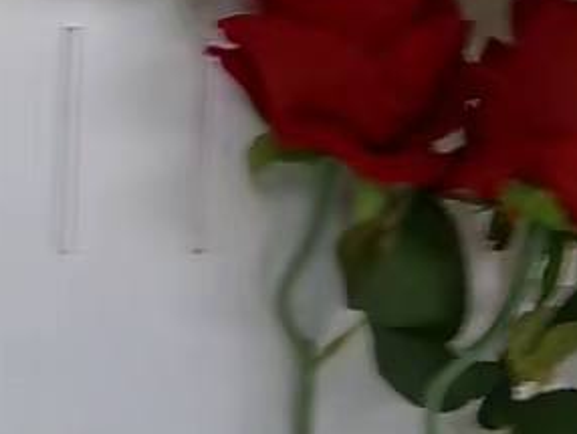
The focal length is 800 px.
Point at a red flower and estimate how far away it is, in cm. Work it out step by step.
Location: (368, 65)
Edges: (222, 21), (463, 90)
Size in pixels = sqrt((463 - 222)^2 + (90 - 21)^2) = 251 px
Actual size ≈ 7.9 cm
Distance = focal length * actual size / size in pixels = 800 * 7.9 / 251 = 25.2 cm
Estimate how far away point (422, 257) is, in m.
0.259
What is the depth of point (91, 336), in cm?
27.5
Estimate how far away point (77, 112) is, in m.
0.267
